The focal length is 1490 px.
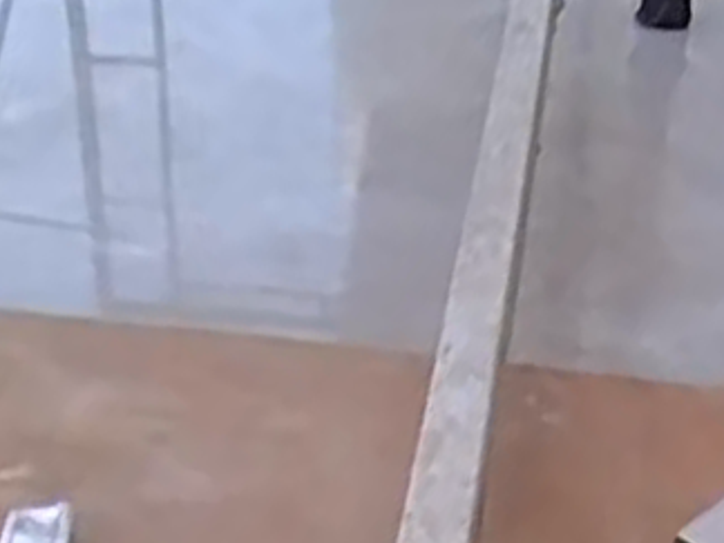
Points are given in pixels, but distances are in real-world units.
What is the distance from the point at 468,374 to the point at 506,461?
0.347 feet

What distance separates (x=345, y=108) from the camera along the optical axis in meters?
1.43

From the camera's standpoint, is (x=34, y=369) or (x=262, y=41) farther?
(x=262, y=41)

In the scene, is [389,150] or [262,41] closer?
[389,150]

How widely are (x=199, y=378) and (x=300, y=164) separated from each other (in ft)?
1.27

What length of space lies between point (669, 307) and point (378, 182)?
32.8 cm

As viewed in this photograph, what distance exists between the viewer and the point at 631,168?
1.36m

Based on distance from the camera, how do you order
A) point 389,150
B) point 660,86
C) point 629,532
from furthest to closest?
point 660,86, point 389,150, point 629,532

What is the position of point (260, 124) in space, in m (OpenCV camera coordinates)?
(-0.089, -0.130, 1.332)

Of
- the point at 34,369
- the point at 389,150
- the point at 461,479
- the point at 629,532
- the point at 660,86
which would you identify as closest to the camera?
the point at 461,479

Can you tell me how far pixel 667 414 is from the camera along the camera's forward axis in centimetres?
95.4

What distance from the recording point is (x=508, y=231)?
3.073ft

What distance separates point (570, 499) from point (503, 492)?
0.04 m

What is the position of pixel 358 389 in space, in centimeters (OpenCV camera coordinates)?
(-0.2, 7.7, 97.3)

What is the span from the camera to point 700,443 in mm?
928

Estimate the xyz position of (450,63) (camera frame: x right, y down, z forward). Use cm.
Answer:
(8.8, -20.6, 147.8)

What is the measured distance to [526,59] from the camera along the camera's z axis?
117.2 centimetres

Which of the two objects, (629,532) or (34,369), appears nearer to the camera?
(629,532)

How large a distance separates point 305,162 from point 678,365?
41.6 cm

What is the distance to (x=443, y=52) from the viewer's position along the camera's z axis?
1489 mm

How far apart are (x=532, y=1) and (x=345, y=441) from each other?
51.3 cm

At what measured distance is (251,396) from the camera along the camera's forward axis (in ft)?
3.17

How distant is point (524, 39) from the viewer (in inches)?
47.87
